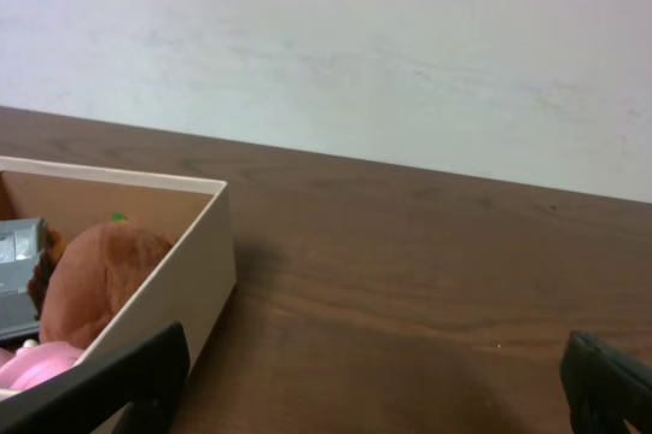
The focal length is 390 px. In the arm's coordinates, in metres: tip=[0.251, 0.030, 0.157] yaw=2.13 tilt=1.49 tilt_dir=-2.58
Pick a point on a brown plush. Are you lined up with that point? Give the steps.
Brown plush: at (111, 258)
Spot straight below the gripper: below the picture
Error right in the picture: about -0.150 m
Error up in the picture: about 0.119 m
Picture right, in the arm's axes = (cos(yaw), sin(yaw)) = (cos(2.13), sin(2.13)) = (-0.531, 0.848)
Picture up, in the arm's axes = (-sin(yaw), cos(yaw)) = (-0.848, -0.531)
Move = error right * picture right + error up * picture up = -0.150 * (-0.531, 0.848) + 0.119 * (-0.848, -0.531) = (-0.021, -0.190) m
New position = tip + move = (0.251, 0.030) + (-0.021, -0.190) = (0.230, -0.160) m
Distance to move = sqrt((-0.021)^2 + (-0.190)^2) = 0.191 m
Lined up (within 0.02 m)? 0.191 >= 0.02, so no
